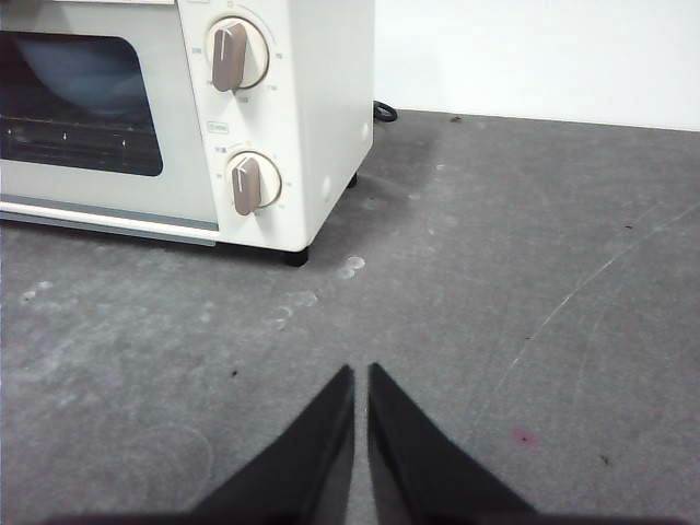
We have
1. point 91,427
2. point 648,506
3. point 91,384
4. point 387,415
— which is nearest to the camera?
point 387,415

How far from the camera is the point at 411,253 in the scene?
387 mm

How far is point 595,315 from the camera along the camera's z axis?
1.066 feet

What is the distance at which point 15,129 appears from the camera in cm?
34.7

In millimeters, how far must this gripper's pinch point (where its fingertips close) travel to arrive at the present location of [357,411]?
143

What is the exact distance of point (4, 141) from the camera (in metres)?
0.355

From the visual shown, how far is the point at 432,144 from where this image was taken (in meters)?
0.584

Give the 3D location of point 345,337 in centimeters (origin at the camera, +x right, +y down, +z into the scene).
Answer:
(-0.8, 4.7, 30.5)

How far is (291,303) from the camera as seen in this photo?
333 mm

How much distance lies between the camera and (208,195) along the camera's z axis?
331 millimetres

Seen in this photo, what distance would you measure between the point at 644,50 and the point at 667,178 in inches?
7.29

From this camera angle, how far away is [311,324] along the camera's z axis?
1.035ft

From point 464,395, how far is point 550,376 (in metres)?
0.053

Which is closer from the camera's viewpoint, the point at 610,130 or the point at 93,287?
the point at 93,287

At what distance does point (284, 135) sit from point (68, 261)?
0.206 m

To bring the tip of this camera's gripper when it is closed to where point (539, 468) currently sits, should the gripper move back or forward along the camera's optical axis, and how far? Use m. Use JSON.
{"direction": "forward", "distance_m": 0.109}

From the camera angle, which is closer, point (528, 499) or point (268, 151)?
point (528, 499)

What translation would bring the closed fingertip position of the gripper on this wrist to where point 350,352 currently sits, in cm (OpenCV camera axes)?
(-0.6, 2.5, 17.1)

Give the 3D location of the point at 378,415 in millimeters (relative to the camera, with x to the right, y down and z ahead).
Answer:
(4, 30, 95)

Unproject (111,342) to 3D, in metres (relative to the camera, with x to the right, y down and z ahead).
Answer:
(-0.150, 0.050, 0.300)

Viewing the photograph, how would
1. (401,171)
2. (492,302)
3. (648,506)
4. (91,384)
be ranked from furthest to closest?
(401,171) → (492,302) → (91,384) → (648,506)

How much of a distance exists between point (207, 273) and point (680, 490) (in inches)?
12.03

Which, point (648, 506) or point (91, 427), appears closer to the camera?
point (648, 506)

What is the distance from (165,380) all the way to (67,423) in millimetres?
50

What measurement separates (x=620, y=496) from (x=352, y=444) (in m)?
0.175

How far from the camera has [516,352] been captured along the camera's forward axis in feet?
0.971

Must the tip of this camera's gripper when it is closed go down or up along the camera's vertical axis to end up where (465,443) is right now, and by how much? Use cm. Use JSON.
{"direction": "down", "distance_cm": 6.0}
